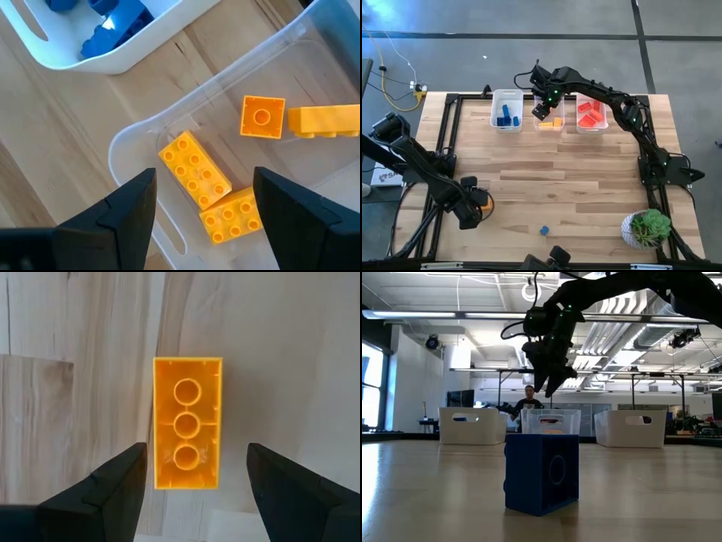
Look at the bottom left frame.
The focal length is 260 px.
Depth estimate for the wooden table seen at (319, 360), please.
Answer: Depth: 0.141 m.
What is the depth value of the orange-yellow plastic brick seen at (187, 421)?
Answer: The orange-yellow plastic brick seen at (187, 421) sits about 0.122 m away.
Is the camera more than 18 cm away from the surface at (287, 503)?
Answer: no
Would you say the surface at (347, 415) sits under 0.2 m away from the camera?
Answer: yes
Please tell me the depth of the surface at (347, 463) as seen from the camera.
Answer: About 0.150 m.
